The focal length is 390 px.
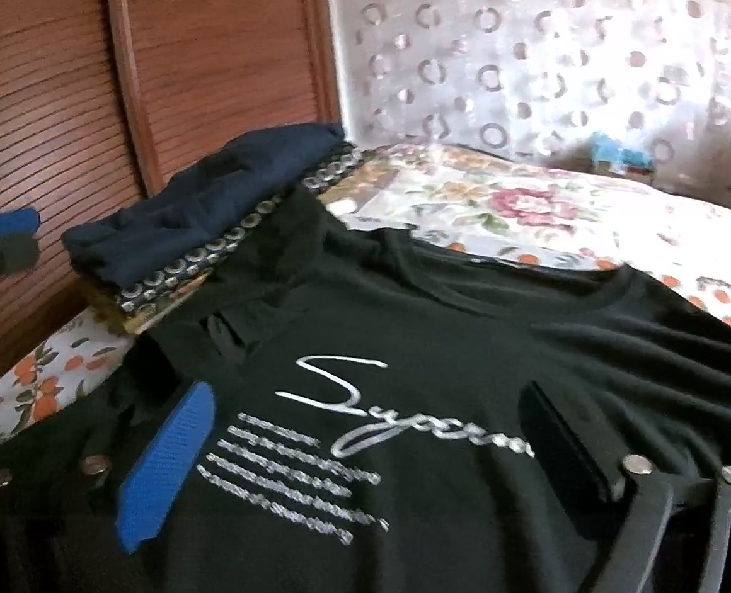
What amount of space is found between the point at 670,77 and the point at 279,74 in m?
1.712

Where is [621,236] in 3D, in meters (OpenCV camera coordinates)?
(0.672, -0.150, 0.859)

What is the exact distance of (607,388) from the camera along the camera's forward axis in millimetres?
220

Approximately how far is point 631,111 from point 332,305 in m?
1.887

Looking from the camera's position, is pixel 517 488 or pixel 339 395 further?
pixel 339 395

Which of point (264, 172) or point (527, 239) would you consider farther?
point (527, 239)

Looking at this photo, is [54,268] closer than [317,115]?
Yes

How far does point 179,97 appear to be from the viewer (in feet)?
2.434

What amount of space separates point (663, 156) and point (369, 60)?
1.617m

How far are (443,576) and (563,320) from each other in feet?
0.685

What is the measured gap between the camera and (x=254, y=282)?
32.6 centimetres

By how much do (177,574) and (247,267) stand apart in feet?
0.828

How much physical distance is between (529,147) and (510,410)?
6.205 feet

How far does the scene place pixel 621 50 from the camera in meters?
1.229

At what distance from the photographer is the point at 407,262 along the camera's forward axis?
358 mm

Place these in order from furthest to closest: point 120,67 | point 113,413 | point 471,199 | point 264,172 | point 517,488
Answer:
point 471,199, point 120,67, point 264,172, point 113,413, point 517,488

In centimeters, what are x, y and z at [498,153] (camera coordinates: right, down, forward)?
(69.2, -74.0, 185.1)

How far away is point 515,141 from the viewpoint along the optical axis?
1769mm

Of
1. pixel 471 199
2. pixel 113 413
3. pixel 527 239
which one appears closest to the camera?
pixel 113 413

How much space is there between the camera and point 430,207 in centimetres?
104.9

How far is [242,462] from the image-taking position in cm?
21.4

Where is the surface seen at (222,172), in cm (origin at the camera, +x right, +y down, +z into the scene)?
(-15.8, -13.5, 39.2)

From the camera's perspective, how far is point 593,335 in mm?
260
